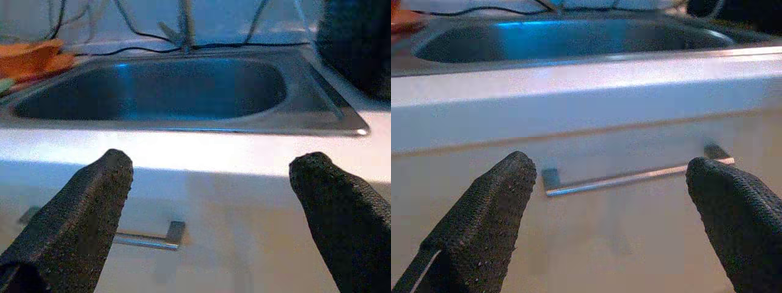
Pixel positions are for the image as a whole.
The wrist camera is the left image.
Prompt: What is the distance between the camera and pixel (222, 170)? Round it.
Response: 20 cm

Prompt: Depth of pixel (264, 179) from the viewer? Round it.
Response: 19 cm

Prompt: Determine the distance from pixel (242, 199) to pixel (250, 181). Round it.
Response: 2 cm

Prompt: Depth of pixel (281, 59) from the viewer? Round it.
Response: 51 cm

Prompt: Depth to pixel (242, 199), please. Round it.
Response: 20 cm

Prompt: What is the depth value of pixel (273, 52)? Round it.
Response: 56 cm

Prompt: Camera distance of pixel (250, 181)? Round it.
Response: 19 cm

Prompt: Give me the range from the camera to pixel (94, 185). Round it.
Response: 7 cm

